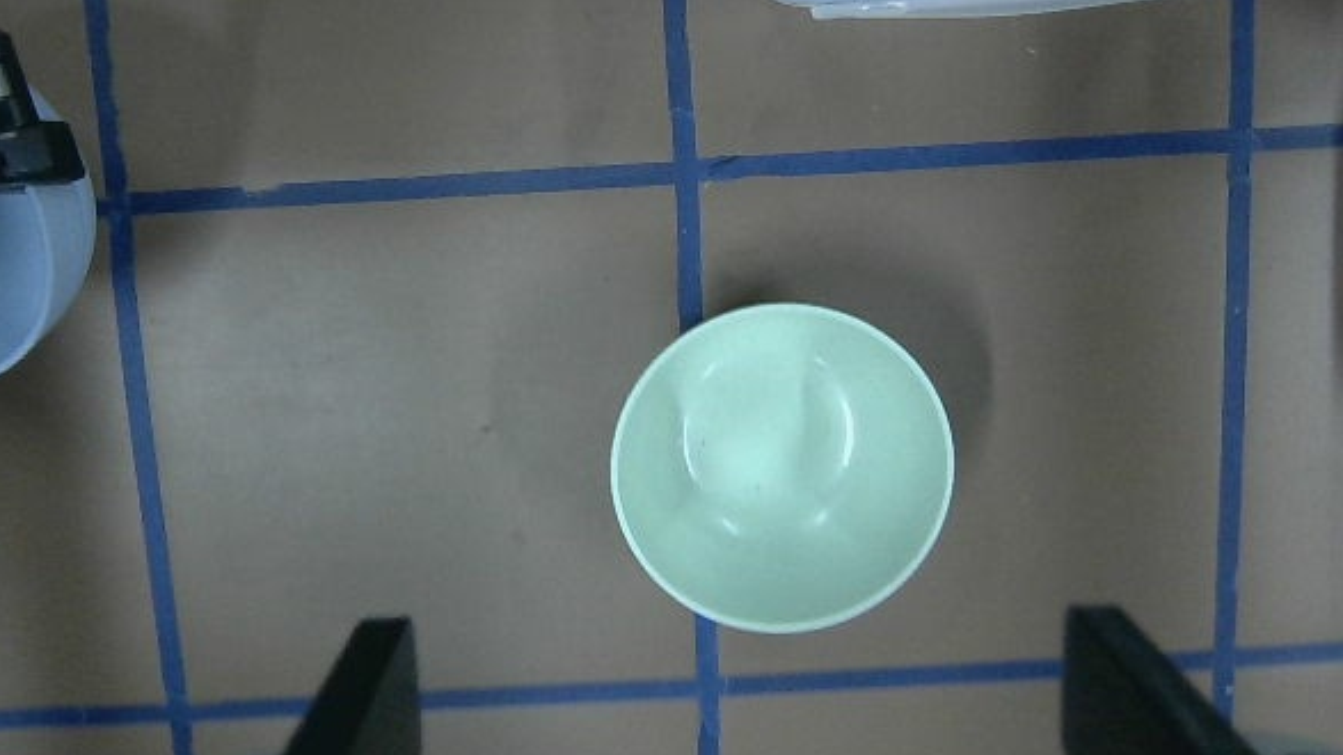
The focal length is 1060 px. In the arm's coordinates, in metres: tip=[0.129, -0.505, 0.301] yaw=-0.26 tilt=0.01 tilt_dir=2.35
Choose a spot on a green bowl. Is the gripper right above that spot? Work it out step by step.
Green bowl: pixel (783, 451)
Going straight down, the gripper lands at: (695, 334)
Error right in the image ≈ 0.038 m
Error up in the image ≈ -0.058 m
Image right, in the arm's axes = (cos(yaw), sin(yaw)) = (cos(-0.26), sin(-0.26)) = (0.966, -0.257)
Image up, in the arm's axes = (-sin(yaw), cos(yaw)) = (0.257, 0.966)
Move = error right × image right + error up × image up = 0.038 × (0.966, -0.257) + (-0.058) × (0.257, 0.966) = (0.022, -0.066) m
Goal = tip + move = (0.129, -0.505) + (0.022, -0.066) = (0.151, -0.571) m
Length of the move = √(0.022² + (-0.066)²) = 0.070 m
Lined up (within 0.02 m)? 0.070 ≥ 0.02, so no
